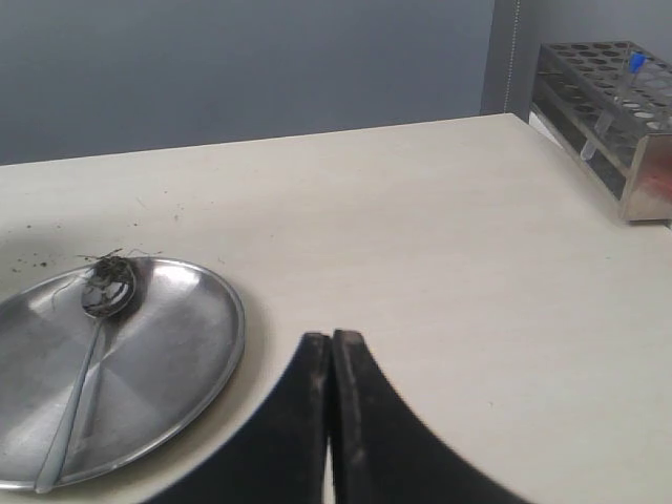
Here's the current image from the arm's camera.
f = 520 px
distance from camera to pixel (344, 122) in millimetres?
Answer:
1007 mm.
Pixel (642, 285) is how far from the camera in millimetres?
Answer:
417 mm.
How far does the camera sit from pixel (571, 274) in millimetres?
Answer:
431 mm.
Pixel (315, 339) from pixel (344, 122), distance in millimetres?
Answer:
927 mm.
What is the distance between the camera and pixel (315, 339) in millimetres?
Answer:
111 mm.
Is pixel (190, 439) further away from the camera than pixel (149, 23)?
Answer:
No.
